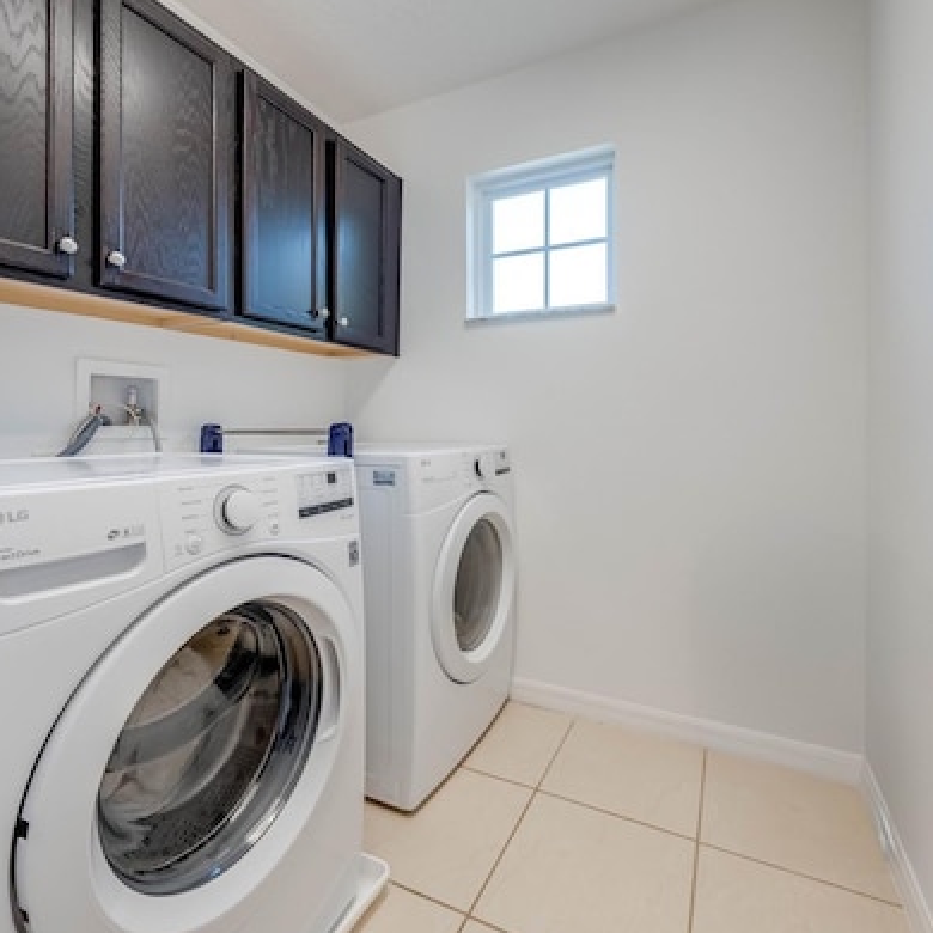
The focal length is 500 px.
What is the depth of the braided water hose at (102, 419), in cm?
134.5
